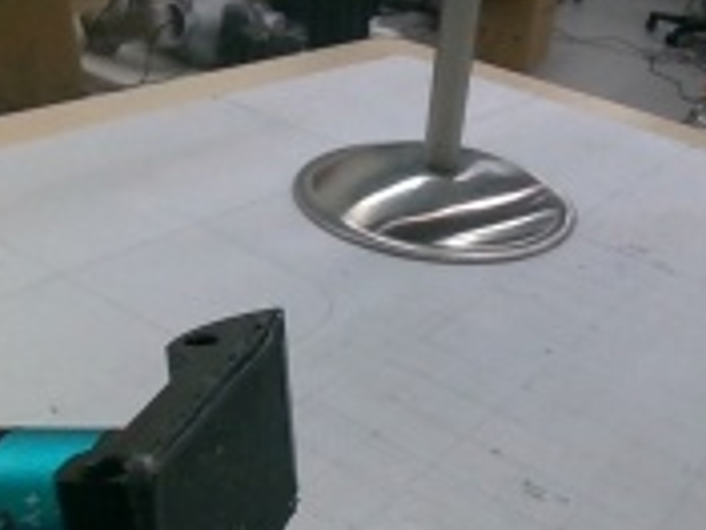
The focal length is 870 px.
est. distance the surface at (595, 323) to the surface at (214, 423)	0.305 metres
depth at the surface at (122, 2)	2.710 metres
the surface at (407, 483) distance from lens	0.272 metres
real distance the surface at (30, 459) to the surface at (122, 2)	2.807 metres
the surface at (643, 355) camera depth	0.344 metres
